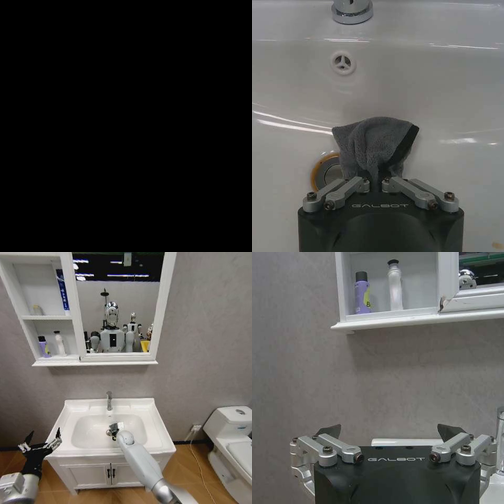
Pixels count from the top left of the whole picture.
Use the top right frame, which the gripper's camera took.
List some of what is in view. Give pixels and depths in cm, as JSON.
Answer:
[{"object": "towel", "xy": [375, 147], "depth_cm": 18.7}, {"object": "chrome tap", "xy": [352, 10], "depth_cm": 22.3}, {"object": "drain", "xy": [324, 171], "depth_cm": 25.1}]

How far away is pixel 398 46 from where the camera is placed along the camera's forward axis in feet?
0.693

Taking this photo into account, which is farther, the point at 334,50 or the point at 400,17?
the point at 400,17

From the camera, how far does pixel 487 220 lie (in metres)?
0.205

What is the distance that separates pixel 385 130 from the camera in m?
0.201

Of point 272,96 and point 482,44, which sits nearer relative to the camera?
point 482,44

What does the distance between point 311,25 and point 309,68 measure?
0.051 meters

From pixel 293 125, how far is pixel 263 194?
9.4cm

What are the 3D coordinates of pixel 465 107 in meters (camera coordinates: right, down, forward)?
(0.095, -0.020, 0.230)

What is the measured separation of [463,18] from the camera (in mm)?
237

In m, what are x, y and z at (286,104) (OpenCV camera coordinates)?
(-0.121, -0.028, 0.261)

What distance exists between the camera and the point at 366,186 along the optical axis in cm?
15.4

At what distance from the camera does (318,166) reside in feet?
0.833

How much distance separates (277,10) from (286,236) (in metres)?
0.274

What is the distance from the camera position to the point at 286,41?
0.215m

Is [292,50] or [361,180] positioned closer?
[361,180]

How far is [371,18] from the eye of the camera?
0.780ft

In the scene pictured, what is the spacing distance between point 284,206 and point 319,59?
171mm
